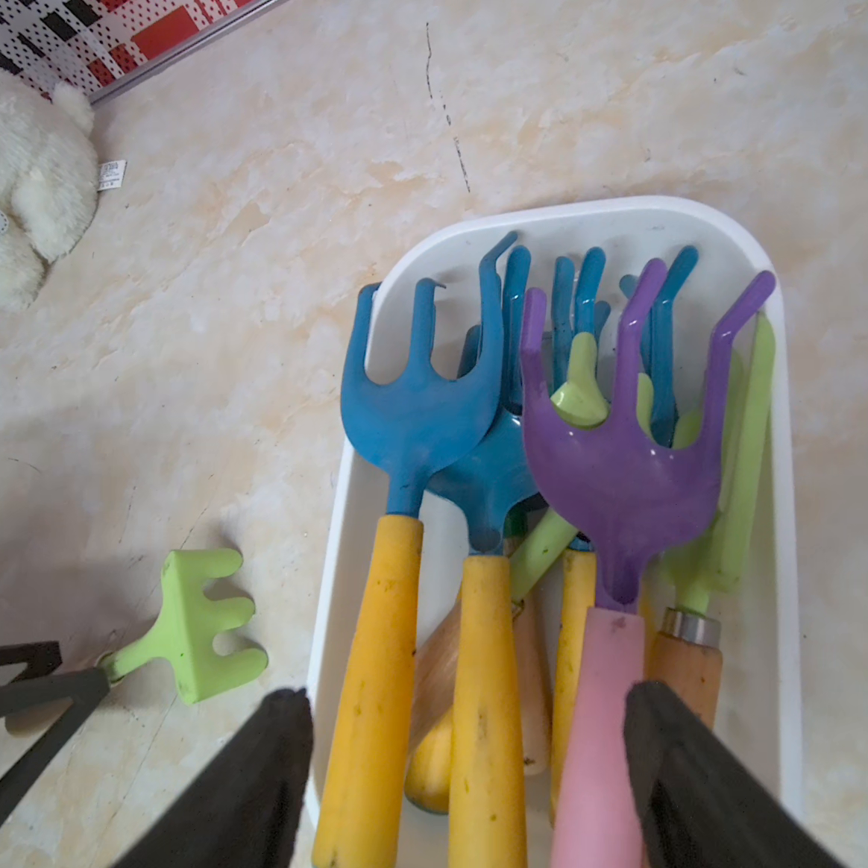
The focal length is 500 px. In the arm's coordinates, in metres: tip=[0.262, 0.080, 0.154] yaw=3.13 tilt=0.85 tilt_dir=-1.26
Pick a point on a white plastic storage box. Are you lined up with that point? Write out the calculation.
White plastic storage box: at (593, 209)
Going straight down, the gripper lands at: (561, 677)
Gap right in the picture ≈ 0.028 m
Gap up in the picture ≈ 0.167 m
Picture right, in the arm's axes = (cos(yaw), sin(yaw)) = (cos(3.13), sin(3.13)) = (-1.000, 0.012)
Picture up, in the arm's axes = (-sin(yaw), cos(yaw)) = (-0.012, -1.000)
Move = gap right × picture right + gap up × picture up = 0.028 × (-1.000, 0.012) + 0.167 × (-0.012, -1.000) = (-0.030, -0.167) m
New position = tip + move = (0.262, 0.080) + (-0.030, -0.167) = (0.232, -0.087) m
Distance to move = √((-0.030)² + (-0.167)²) = 0.170 m
Lined up (within 0.02 m)? 0.170 ≥ 0.02, so no
